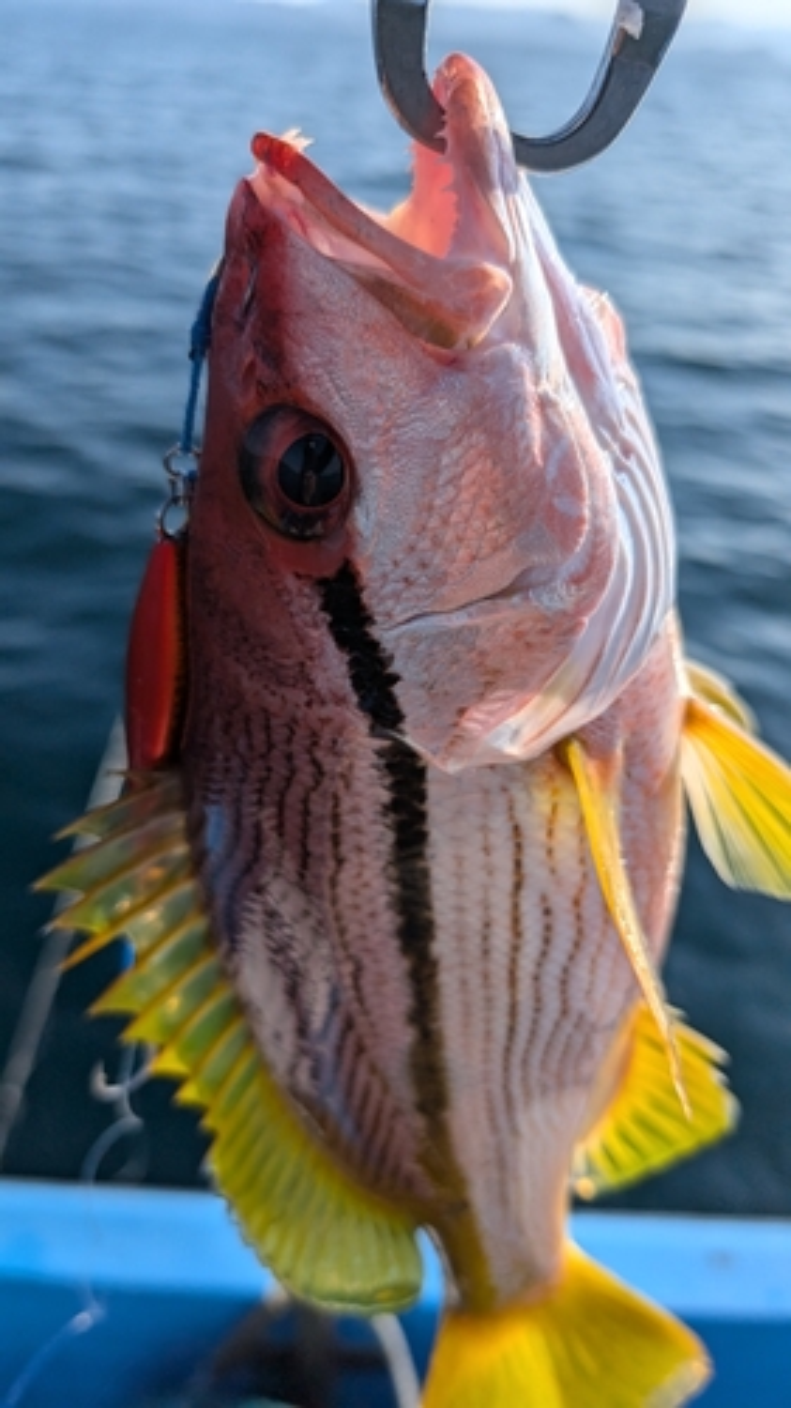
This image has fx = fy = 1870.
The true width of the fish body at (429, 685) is 7.1 centimeters.
